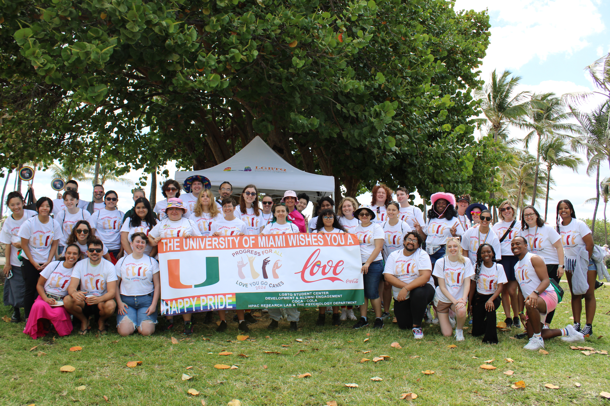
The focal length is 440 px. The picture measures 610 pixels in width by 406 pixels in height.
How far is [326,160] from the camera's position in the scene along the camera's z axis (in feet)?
42.5

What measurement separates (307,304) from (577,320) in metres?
3.73

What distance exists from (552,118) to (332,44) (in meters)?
35.8

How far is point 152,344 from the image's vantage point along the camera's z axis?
5.27 m

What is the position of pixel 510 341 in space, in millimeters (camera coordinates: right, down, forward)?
(2607, 1765, 5586)

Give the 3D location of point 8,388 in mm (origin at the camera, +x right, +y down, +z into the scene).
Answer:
(-2622, 1644, 3893)

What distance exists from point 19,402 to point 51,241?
3.22 metres

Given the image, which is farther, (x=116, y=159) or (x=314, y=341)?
(x=116, y=159)

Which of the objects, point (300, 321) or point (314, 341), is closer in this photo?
point (314, 341)

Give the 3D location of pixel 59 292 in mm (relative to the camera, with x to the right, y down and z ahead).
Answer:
(-3159, 1159, 5668)

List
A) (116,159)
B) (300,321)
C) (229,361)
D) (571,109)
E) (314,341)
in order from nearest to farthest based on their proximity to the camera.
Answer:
(229,361)
(314,341)
(300,321)
(116,159)
(571,109)

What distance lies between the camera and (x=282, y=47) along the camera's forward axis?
7871 mm

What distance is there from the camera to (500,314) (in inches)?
305

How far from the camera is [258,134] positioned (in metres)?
10.9

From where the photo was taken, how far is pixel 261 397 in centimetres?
380

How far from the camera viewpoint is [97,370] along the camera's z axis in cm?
435

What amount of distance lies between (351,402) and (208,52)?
7005 millimetres

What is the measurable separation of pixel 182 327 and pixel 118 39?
4490mm

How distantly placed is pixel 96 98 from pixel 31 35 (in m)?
1.13

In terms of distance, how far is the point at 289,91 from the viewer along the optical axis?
8039 mm

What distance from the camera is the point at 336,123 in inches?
368

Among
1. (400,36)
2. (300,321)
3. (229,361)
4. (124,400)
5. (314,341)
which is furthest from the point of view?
(400,36)

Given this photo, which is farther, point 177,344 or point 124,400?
point 177,344
